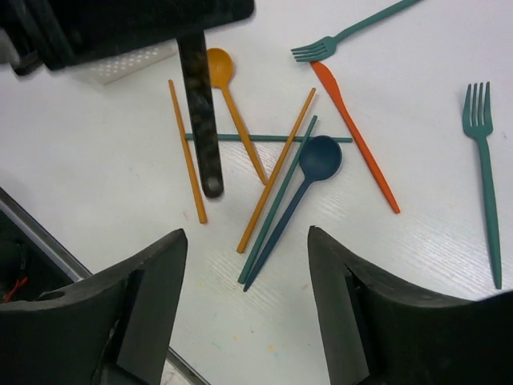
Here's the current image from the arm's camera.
> To push the blue spoon at x=321, y=156 away from the gripper, which side of it should your hand go on, left or right, as seen from the camera?
left
> If the gripper moved left, as seen from its wrist camera, would that carry it toward the blue spoon at x=321, y=156?
no
